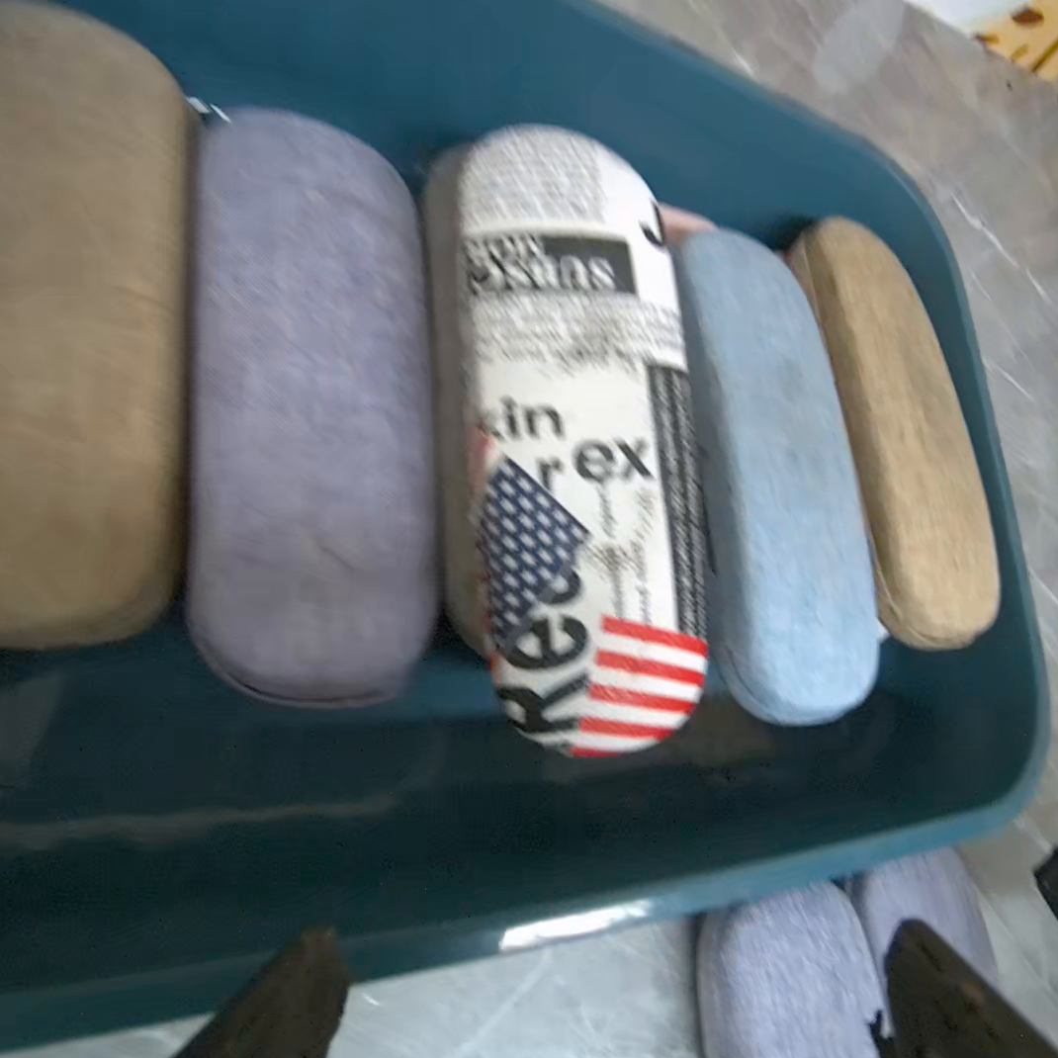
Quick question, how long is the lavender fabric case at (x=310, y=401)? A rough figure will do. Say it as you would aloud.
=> One hundred fifty-nine millimetres
